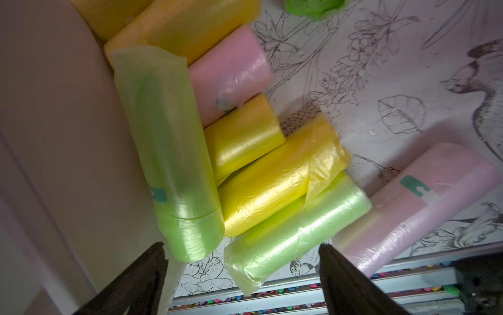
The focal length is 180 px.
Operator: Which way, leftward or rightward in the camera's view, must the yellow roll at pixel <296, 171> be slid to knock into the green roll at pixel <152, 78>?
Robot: leftward
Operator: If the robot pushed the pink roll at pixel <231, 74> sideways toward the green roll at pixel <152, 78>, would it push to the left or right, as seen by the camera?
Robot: left
